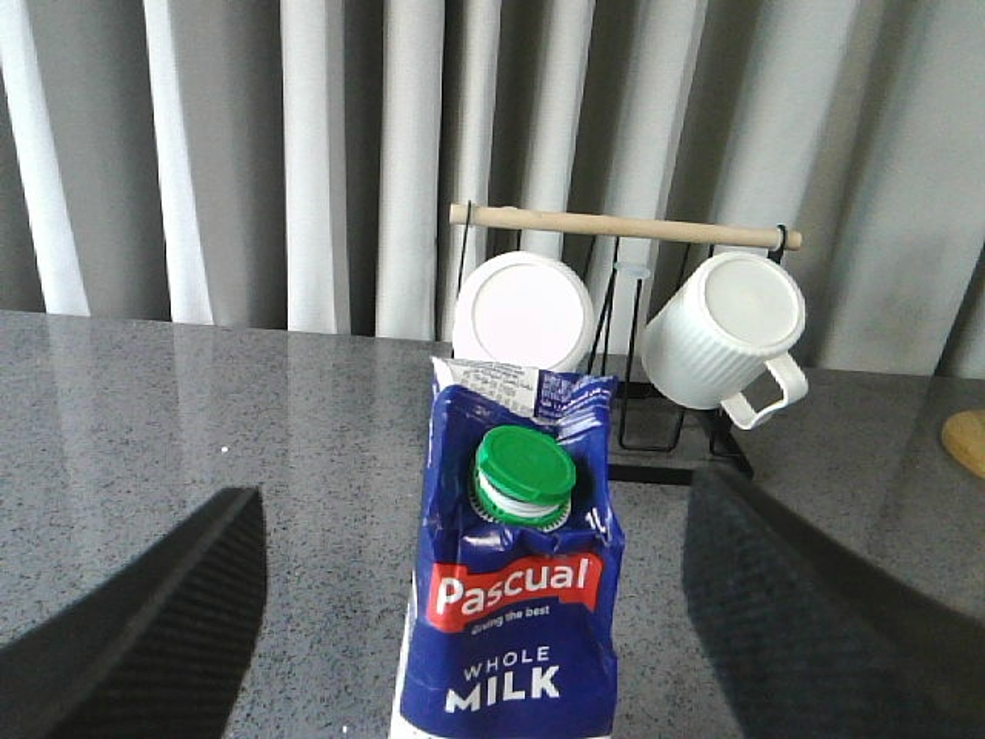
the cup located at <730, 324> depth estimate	18 inches
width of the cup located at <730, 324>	4 inches
